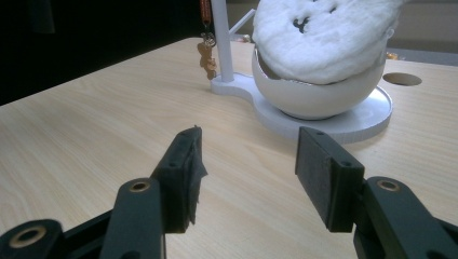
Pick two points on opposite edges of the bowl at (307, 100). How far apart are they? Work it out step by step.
True span ≈ 11.6 cm
Opposite edges: (255, 82), (375, 86)
Apparent span = sqrt((375 - 255)^2 + (86 - 82)^2) = 120 px
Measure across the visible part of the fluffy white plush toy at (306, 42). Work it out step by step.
True span ≈ 11.9 cm
Opposite edges: (255, 42), (386, 42)
Apparent span = 386 - 255 = 131 px
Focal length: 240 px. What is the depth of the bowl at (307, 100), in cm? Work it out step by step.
Depth = focal length * true span / apparent span = 240 * 11.6 / 120 = 23.2 cm
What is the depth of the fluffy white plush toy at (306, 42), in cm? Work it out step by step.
Depth = focal length * true span / apparent span = 240 * 11.9 / 131 = 21.8 cm
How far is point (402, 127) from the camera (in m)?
0.26
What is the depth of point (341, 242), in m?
0.16
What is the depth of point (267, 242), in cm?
16.7
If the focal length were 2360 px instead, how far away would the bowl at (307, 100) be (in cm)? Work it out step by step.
Depth = focal length * true span / apparent span = 2360 * 11.6 / 120 = 228.1 cm
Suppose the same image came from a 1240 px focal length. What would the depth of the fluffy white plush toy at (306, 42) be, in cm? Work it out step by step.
Depth = focal length * true span / apparent span = 1240 * 11.9 / 131 = 112.6 cm
